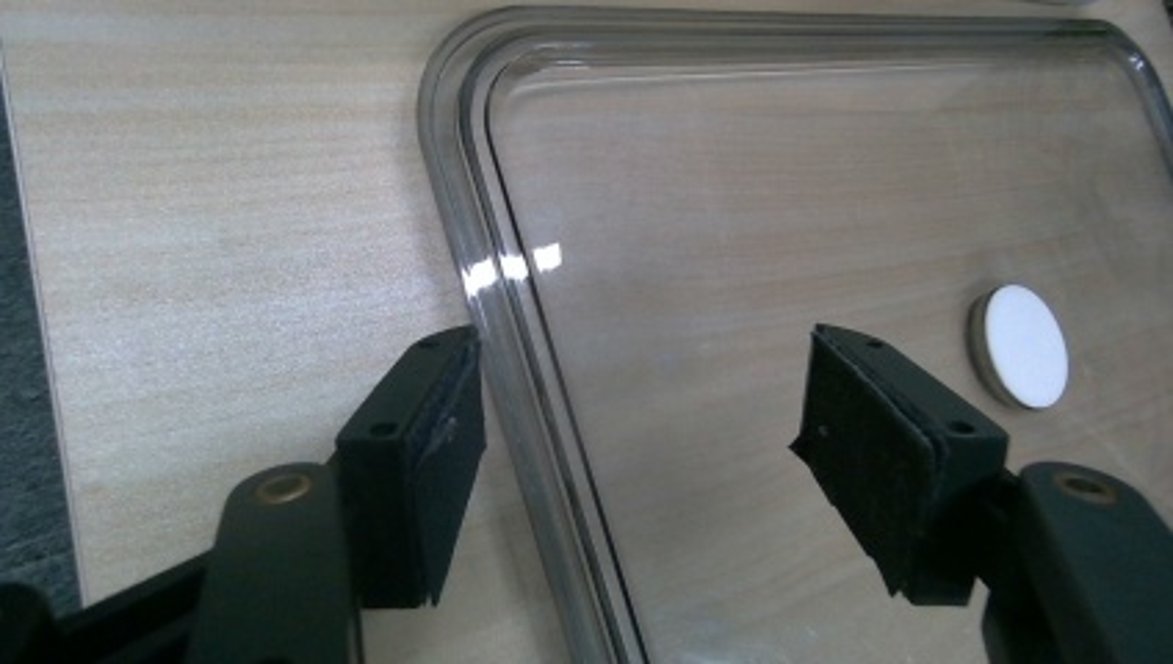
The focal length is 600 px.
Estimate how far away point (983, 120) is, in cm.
19.0
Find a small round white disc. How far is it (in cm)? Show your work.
Pixel: (1019, 330)
Edge pixels: (1003, 289), (1045, 407)
Size in pixels = √((1045 − 1003)² + (407 − 289)²) = 125 px
Actual size ≈ 3.5 cm
Distance = focal length × actual size ÷ size in pixels = 600 × 3.5 ÷ 125 = 16.8 cm
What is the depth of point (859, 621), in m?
0.131
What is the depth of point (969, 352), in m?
0.166
